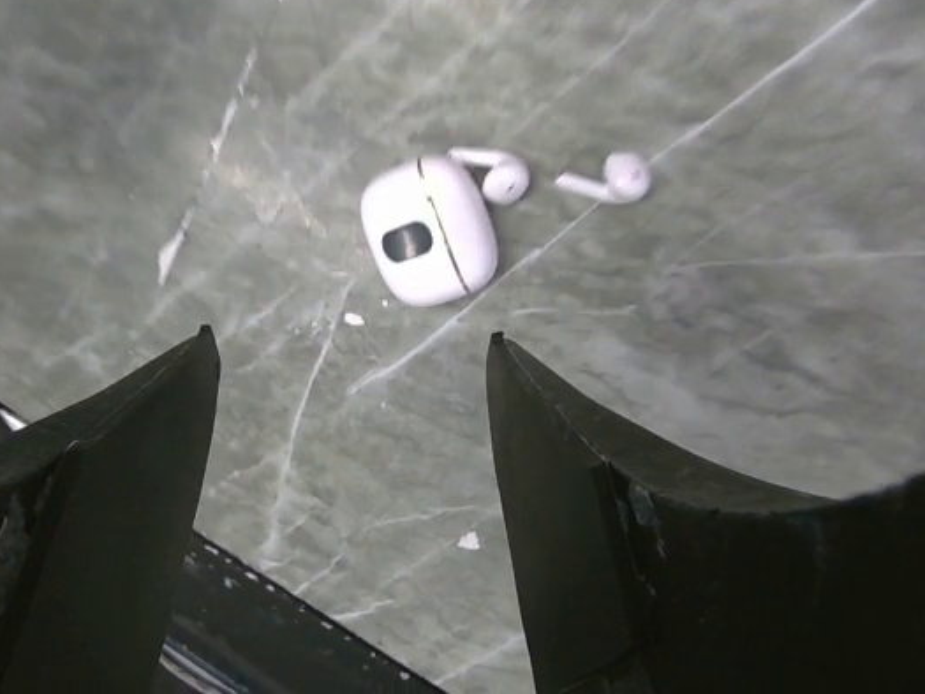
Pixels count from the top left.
forward gap from fingertips along the tool axis to the earbud seen at [508, 178]: 10.3 cm
the charging case seen at [425, 219] forward offset from the jaw tips along the tool axis: 9.0 cm
TCP lateral offset to the charging case seen at [425, 219]: right by 2.3 cm
the earbud seen at [508, 178] lateral side vs the fingertips: right
